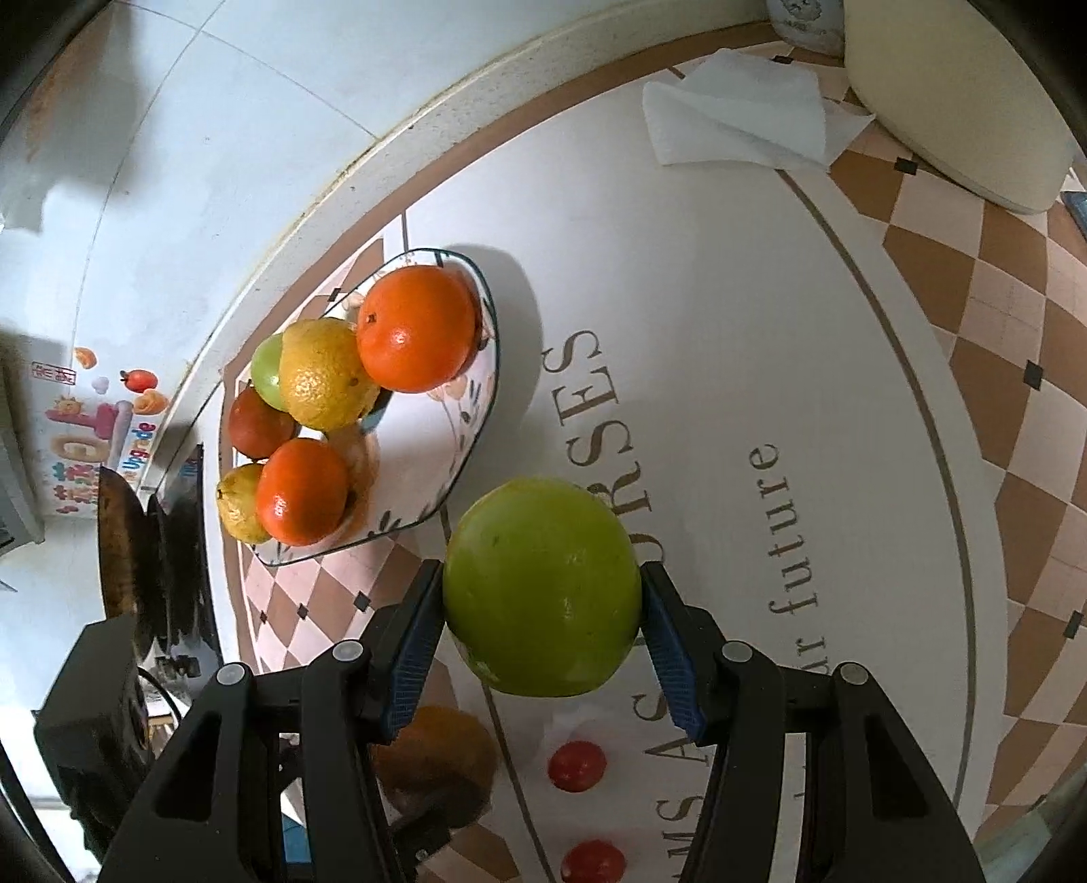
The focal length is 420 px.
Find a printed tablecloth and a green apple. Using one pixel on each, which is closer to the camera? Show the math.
Printed tablecloth: at (748, 340), depth ≈ 15.2 cm
Green apple: at (544, 585), depth ≈ 9.0 cm
Comparison: 9.0 < 15.2
Answer: green apple
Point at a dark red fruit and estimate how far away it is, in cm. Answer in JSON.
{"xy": [259, 423], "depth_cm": 24.6}
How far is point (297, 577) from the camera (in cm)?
28.0
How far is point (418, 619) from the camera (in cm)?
8.9
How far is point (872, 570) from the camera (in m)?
0.118
